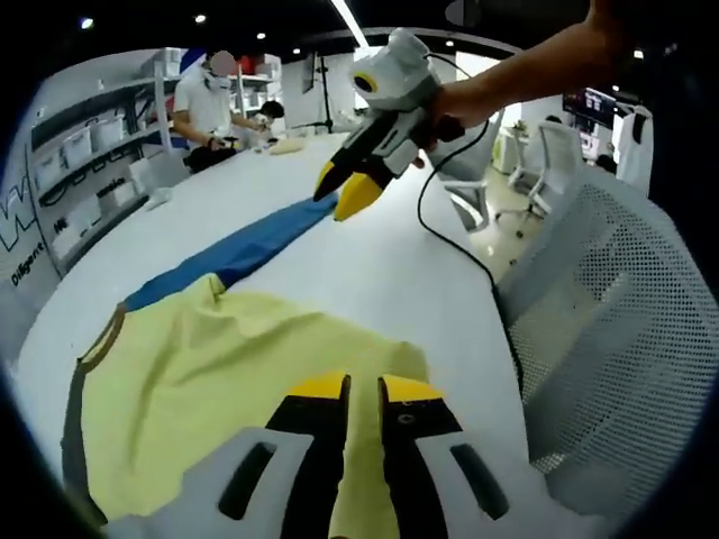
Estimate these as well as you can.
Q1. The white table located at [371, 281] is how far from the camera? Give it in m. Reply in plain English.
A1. 0.249 meters.

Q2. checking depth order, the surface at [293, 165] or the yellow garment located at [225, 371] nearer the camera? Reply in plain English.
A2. The yellow garment located at [225, 371] is nearer.

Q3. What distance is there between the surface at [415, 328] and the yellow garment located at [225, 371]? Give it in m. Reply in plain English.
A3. About 0.166 meters, straight-line.

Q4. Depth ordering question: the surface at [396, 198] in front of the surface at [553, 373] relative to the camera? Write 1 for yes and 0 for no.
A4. 0

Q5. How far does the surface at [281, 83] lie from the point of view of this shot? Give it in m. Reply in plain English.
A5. Its depth is about 3.548 meters.

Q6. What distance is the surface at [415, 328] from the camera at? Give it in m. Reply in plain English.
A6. Roughly 0.198 meters from the viewpoint.

